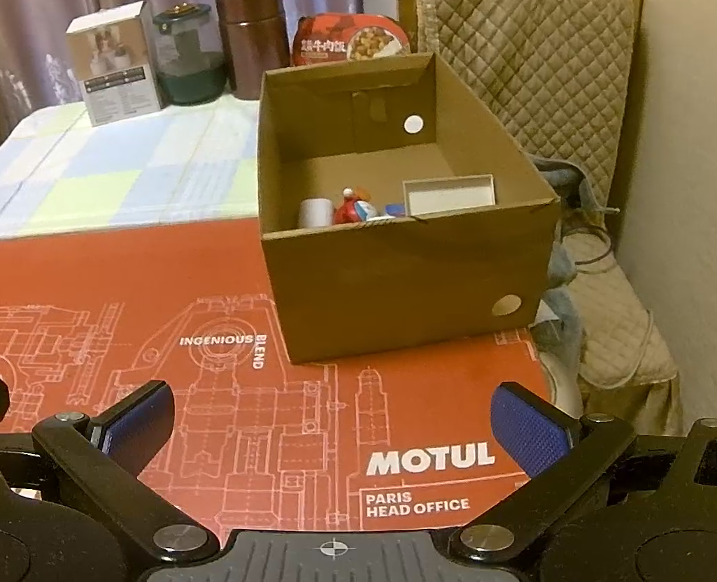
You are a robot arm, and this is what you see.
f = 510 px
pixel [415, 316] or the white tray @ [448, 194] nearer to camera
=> Pixel [415, 316]
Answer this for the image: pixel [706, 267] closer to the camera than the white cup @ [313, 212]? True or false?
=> False
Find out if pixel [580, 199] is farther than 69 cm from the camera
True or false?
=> True
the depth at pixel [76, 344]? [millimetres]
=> 456 mm
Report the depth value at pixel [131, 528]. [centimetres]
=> 5.9 cm
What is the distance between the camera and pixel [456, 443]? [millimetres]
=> 366 mm
